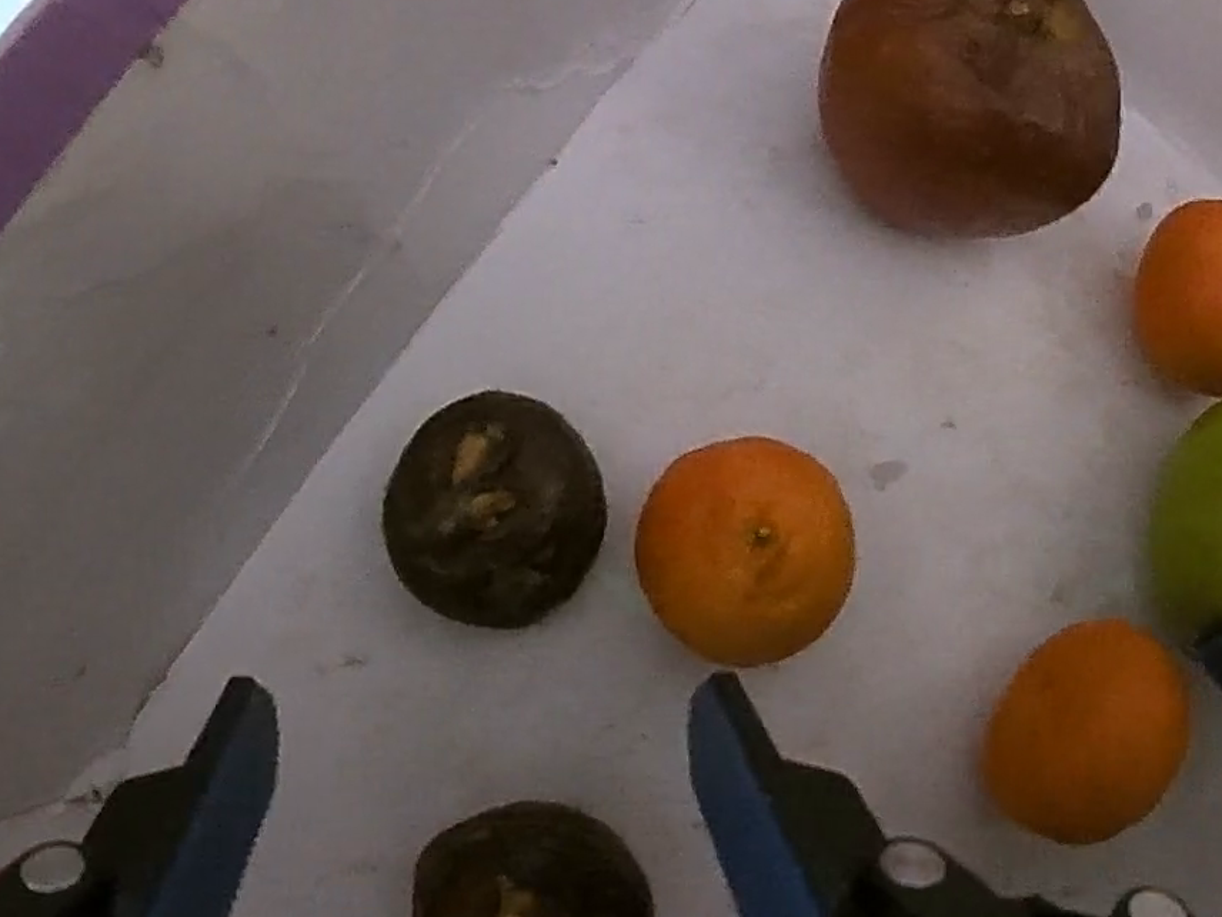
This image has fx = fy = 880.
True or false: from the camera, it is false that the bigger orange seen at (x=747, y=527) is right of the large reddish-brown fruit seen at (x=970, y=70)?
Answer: true
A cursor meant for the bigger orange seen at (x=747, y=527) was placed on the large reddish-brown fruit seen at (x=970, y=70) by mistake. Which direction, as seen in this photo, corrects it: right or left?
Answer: left
